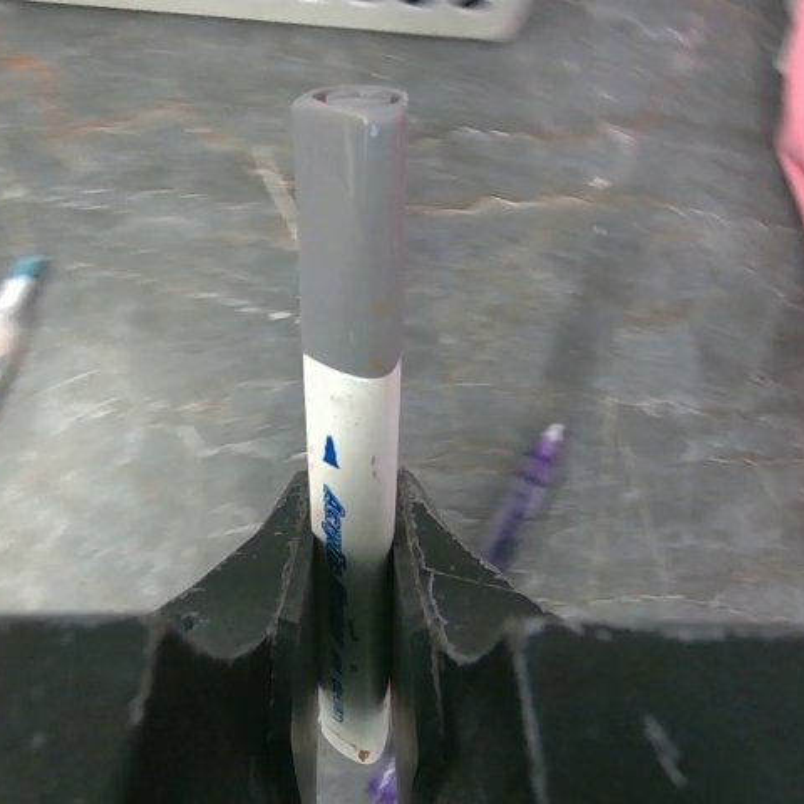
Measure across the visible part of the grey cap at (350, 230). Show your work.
Physical span ~ 1.1 cm
Opposite edges: (299, 230), (405, 232)
Span in the image = sqrt((405 - 299)**2 + (232 - 230)**2) = 106 px
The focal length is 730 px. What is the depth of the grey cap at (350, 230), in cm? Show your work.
Distance from the camera = focal length * physical span / span in the image = 730 * 1.1 / 106 = 7.6 cm
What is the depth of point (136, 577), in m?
0.215
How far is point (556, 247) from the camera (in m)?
0.216
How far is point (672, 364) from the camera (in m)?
0.215
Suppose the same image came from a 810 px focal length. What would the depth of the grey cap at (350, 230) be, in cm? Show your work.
Distance from the camera = focal length * physical span / span in the image = 810 * 1.1 / 106 = 8.4 cm
